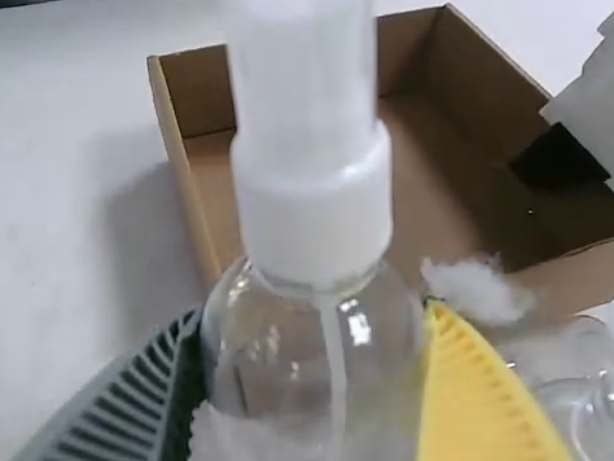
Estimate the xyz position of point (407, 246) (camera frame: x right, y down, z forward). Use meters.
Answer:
(0.046, 0.007, 0.272)

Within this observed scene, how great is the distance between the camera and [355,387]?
0.333ft

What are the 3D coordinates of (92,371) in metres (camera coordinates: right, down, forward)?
(-0.082, 0.054, 0.224)

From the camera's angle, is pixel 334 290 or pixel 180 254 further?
pixel 180 254

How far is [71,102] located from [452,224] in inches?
8.96

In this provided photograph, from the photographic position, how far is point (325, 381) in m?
0.10

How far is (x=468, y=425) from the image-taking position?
90mm

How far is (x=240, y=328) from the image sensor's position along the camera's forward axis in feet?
0.34

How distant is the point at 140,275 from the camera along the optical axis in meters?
0.26

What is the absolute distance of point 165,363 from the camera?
0.10m

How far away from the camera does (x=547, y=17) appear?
0.43 m

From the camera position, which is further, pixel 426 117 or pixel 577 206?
pixel 426 117

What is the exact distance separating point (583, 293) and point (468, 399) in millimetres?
168

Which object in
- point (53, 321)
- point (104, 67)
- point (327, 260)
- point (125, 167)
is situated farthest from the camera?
point (104, 67)

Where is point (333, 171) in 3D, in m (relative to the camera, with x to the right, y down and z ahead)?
(0.004, -0.008, 0.082)

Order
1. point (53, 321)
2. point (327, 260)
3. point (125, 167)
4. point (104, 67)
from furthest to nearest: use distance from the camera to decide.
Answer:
point (104, 67) → point (125, 167) → point (53, 321) → point (327, 260)

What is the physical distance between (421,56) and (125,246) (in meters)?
0.19

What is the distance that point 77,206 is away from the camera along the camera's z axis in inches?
11.09

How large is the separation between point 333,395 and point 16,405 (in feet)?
0.53

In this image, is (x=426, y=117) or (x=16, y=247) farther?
(x=426, y=117)

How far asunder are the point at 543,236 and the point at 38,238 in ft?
0.77

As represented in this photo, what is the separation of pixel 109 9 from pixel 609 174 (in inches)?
13.95

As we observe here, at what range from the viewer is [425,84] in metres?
0.33
